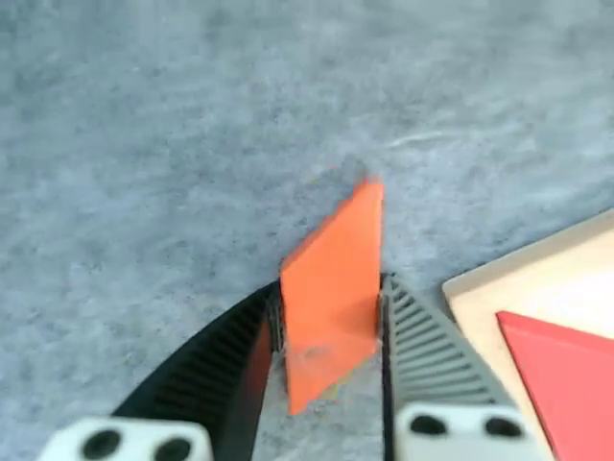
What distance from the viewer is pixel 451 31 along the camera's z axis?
90 millimetres

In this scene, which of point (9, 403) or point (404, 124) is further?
point (9, 403)

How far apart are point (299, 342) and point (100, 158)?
6.9 cm

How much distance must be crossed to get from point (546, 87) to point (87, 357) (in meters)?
0.137

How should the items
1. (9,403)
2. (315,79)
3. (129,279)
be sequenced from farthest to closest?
(9,403) > (129,279) > (315,79)

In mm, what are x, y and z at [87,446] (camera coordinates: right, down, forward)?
(-36, 35, 71)

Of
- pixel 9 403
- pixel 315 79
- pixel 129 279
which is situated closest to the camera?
pixel 315 79

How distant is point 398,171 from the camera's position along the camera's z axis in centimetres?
10.2

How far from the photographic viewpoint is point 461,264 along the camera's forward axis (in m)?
0.112

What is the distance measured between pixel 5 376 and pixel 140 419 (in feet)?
0.264

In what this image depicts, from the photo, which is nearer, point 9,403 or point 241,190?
point 241,190

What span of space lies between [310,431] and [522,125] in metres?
0.107

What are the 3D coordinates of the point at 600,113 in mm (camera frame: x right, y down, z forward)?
(65, -26, 96)

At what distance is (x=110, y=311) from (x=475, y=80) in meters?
0.108

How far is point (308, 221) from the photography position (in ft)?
0.353

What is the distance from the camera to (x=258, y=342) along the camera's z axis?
105mm

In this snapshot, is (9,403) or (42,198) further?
(9,403)

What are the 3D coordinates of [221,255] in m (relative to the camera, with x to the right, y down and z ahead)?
(-0.022, 0.007, 0.112)

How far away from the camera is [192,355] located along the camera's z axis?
0.095 metres

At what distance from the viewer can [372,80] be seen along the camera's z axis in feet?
0.308

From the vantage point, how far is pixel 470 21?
89mm

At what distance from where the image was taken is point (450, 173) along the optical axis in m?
0.102

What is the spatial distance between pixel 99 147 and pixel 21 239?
3.4 cm
